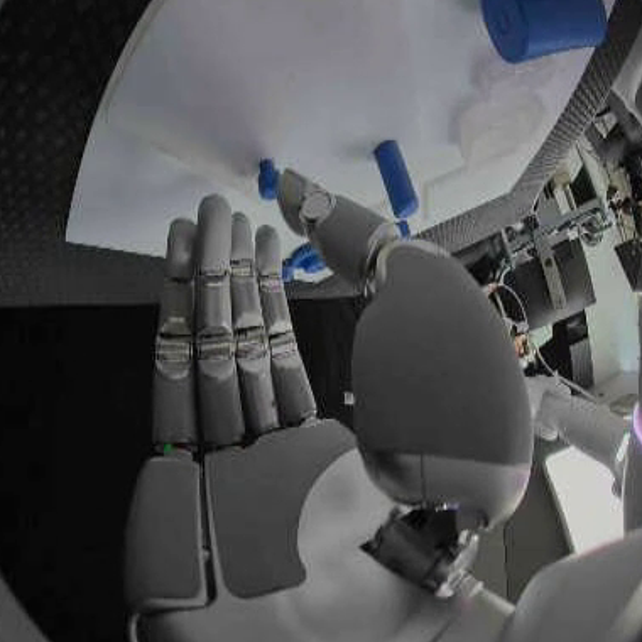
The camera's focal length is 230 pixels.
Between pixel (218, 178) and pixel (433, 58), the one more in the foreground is pixel (433, 58).
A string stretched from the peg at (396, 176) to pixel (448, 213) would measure 24.4 cm.
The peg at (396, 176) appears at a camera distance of 11.4 cm.
